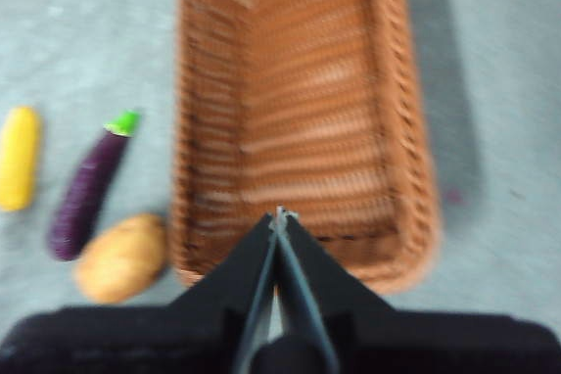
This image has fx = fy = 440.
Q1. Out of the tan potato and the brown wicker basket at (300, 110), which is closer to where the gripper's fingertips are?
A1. the brown wicker basket

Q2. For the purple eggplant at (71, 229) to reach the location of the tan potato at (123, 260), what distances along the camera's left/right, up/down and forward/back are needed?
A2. 75 millimetres to the right, 11 millimetres down, 69 millimetres back

